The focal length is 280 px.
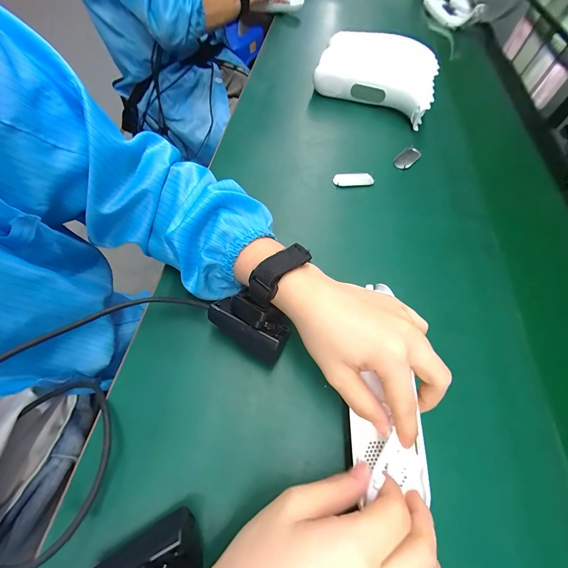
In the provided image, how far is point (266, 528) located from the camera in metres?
0.156

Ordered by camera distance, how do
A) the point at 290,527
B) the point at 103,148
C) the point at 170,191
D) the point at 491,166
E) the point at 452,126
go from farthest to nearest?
1. the point at 452,126
2. the point at 491,166
3. the point at 170,191
4. the point at 103,148
5. the point at 290,527

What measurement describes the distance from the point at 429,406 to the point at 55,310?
0.993 feet

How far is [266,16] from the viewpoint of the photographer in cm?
70.0

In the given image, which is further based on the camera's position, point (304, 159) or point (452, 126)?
point (452, 126)

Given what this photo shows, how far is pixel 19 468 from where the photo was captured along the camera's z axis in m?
0.271

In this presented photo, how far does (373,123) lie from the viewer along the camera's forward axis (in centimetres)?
48.8

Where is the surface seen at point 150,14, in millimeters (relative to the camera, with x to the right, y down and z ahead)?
(-259, -522, 545)

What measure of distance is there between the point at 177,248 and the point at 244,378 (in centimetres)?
12.8

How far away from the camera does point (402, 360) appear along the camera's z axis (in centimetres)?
18.0

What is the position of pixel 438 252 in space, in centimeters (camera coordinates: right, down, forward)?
(21.7, -4.4, 39.8)

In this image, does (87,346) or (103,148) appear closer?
(103,148)

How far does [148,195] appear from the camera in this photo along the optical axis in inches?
10.12

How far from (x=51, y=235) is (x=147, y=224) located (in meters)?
0.073

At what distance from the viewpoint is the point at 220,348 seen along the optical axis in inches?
10.47

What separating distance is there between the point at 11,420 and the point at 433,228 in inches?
20.12

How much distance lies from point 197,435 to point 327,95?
57.5 cm

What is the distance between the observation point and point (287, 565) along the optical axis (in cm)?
14.1

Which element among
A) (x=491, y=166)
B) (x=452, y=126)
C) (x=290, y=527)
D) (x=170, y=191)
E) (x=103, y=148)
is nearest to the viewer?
(x=290, y=527)

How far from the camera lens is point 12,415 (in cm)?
24.1

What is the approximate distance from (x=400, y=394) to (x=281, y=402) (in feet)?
0.359

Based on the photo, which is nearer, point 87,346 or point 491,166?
point 87,346

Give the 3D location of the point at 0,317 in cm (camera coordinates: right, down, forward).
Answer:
(-20.3, 2.4, 20.2)
